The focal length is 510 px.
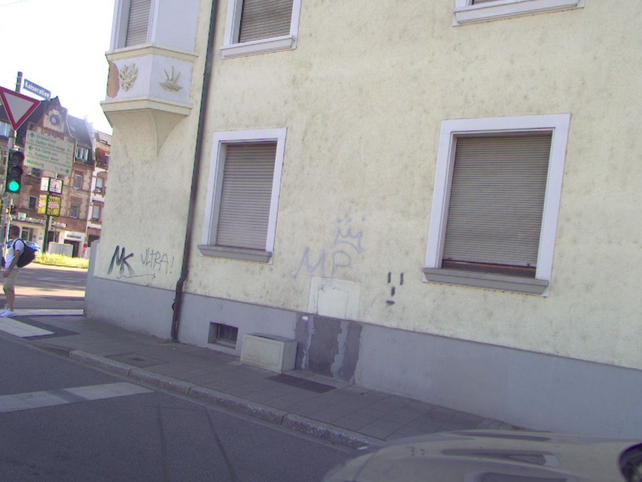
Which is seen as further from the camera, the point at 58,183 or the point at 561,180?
the point at 58,183

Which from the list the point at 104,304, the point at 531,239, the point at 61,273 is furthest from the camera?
the point at 61,273

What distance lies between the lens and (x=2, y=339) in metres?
7.79

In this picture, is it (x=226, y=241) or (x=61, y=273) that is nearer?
(x=226, y=241)

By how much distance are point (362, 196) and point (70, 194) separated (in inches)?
2544

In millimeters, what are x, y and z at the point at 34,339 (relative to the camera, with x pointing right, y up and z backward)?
(-4599, -1509, -7960)

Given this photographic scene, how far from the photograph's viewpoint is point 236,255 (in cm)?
835

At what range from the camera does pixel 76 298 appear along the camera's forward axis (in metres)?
15.6

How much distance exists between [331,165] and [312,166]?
1.10 ft

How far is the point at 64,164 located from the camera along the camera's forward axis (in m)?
10.9

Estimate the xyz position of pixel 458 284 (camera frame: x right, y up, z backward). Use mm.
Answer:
(1756, -542, -6588)

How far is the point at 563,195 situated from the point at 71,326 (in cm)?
831

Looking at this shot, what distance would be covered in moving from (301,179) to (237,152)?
1562 mm

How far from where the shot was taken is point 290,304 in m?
7.89

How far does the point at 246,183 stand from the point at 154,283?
257 centimetres

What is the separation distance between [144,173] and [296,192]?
3513 mm

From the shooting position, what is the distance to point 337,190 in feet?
25.2

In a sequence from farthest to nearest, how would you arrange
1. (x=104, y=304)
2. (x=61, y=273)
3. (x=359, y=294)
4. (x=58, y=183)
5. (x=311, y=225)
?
(x=58, y=183) → (x=61, y=273) → (x=104, y=304) → (x=311, y=225) → (x=359, y=294)

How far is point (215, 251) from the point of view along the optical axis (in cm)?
855

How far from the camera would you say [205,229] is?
29.1 feet

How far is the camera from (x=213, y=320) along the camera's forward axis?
8.47 metres

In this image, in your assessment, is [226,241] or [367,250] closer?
[367,250]

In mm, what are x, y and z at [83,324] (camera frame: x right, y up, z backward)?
(-4562, -1544, -9610)
